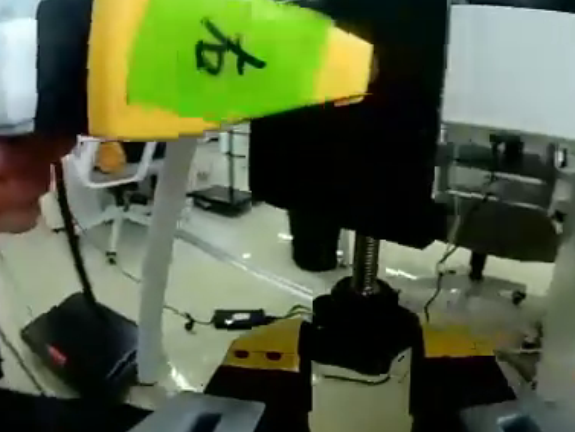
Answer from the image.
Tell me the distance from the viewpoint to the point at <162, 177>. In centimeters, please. 59.0
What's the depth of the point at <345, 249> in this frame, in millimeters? 1535
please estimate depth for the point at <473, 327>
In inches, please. 39.1
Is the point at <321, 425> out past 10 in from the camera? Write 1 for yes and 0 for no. 1
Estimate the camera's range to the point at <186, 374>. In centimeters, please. 84.5
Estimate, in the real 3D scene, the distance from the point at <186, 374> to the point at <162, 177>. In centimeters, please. 59.8
